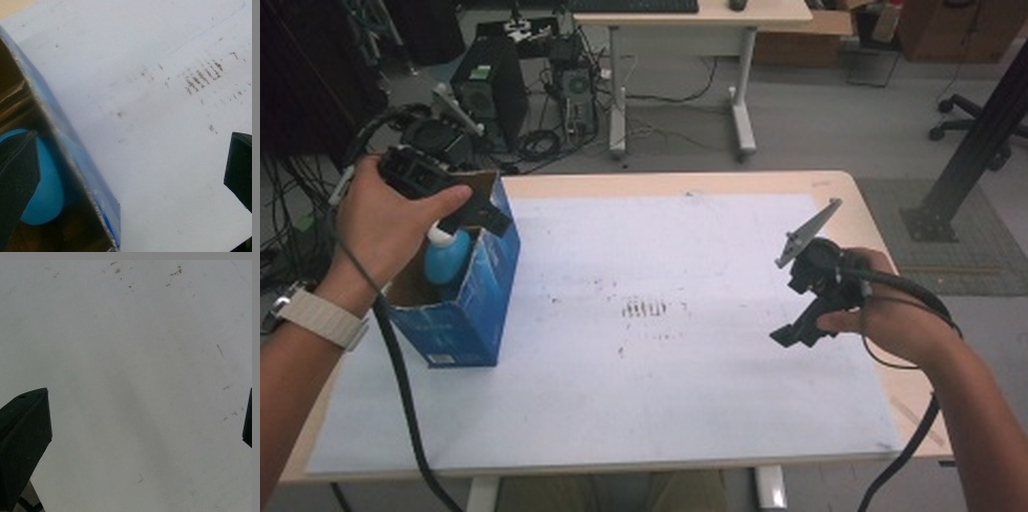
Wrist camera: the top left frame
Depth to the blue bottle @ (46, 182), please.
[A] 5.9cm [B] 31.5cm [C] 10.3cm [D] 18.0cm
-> D
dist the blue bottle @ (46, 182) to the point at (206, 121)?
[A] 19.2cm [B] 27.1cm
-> B
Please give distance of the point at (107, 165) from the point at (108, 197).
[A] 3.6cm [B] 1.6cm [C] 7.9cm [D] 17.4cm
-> C
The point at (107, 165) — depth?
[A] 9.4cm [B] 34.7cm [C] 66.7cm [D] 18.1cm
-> B
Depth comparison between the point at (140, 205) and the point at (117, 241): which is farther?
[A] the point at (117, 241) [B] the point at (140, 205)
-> B
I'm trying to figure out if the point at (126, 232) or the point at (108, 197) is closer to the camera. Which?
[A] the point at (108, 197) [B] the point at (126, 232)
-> A
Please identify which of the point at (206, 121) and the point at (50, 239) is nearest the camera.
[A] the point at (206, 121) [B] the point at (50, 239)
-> B
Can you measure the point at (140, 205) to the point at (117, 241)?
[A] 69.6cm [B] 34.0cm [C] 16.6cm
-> C
